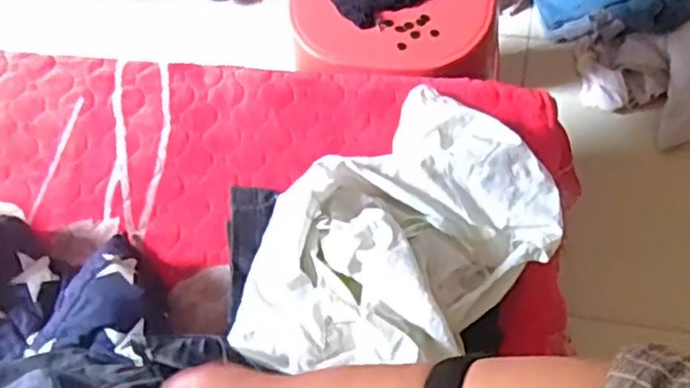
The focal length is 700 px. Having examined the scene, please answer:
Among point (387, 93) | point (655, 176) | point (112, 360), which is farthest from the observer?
point (655, 176)

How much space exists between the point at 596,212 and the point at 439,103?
72.1 cm

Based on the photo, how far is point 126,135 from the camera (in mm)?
942

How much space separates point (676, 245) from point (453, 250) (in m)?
0.811

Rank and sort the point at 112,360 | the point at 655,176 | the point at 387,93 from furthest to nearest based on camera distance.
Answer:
the point at 655,176, the point at 387,93, the point at 112,360

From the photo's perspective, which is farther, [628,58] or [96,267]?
[628,58]

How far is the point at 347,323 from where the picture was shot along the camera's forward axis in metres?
0.679

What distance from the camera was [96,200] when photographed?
0.913 meters

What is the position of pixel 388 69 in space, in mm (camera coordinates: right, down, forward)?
(62, -165, 945)

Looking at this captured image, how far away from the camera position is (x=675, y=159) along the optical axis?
1353mm

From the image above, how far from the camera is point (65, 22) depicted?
1550mm

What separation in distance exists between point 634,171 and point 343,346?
0.956 meters

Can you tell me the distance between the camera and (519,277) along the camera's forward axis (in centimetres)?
77.0

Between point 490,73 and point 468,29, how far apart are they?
7.4 cm

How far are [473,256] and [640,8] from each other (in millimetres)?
825

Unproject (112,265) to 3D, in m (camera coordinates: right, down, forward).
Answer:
(-0.250, 0.080, 0.779)

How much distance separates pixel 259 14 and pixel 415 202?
95.0 centimetres

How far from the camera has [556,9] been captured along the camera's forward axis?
1.468 meters

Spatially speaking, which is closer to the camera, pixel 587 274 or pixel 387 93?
pixel 387 93

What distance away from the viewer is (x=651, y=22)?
1.322 m

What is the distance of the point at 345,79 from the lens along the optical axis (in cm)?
93.2

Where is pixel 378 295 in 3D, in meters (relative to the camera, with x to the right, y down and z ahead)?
(0.037, 0.106, 0.715)

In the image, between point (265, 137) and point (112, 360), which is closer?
point (112, 360)
